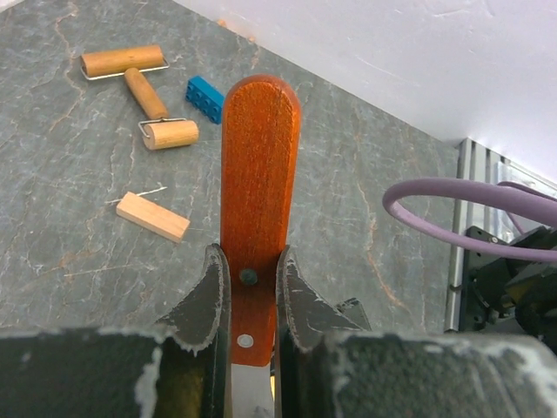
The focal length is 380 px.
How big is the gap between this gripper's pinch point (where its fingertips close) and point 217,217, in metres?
0.291

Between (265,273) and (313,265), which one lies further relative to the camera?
(313,265)

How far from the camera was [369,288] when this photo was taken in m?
0.449

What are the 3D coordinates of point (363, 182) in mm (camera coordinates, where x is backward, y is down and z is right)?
(-543, -38, 120)

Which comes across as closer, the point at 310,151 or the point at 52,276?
the point at 52,276

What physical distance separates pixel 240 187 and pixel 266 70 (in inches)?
20.84

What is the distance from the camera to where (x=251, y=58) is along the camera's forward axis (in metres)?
0.614

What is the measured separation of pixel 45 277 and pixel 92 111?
21.9cm

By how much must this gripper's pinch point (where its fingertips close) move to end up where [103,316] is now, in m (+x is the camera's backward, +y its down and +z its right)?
(-0.188, 0.080, -0.153)

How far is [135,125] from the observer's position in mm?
464

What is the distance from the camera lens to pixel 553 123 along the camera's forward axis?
0.619 metres

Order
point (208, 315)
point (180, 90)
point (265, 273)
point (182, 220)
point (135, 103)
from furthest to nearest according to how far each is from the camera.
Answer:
point (180, 90) > point (135, 103) > point (182, 220) > point (265, 273) > point (208, 315)

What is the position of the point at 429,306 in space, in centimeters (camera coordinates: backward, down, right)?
(-46.3, 11.9, 18.3)

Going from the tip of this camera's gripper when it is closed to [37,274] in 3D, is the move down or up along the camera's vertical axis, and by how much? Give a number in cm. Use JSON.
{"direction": "down", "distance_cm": 4.2}

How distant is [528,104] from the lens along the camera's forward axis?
2.009ft

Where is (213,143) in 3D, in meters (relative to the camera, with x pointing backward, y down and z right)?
(-0.491, -0.086, -0.086)

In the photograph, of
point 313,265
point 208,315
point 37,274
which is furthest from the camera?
point 313,265

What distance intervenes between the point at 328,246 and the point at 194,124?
0.221 metres

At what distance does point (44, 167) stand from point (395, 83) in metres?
0.552

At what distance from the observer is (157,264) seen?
38.0cm

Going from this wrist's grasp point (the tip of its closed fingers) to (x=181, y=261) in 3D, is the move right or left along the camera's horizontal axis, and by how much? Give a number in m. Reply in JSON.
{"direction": "left", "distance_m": 0.093}

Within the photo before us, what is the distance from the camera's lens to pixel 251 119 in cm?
11.9

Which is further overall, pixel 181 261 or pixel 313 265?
pixel 313 265

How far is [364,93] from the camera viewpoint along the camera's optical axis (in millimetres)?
687

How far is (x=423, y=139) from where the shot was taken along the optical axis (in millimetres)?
647

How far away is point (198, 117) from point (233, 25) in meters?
0.270

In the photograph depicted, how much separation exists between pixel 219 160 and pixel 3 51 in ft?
1.013
